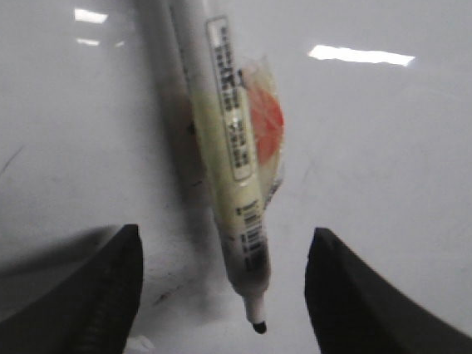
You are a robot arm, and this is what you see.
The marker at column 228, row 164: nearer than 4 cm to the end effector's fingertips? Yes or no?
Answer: yes
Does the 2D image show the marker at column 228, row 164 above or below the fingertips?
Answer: above
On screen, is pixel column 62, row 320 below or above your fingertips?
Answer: below
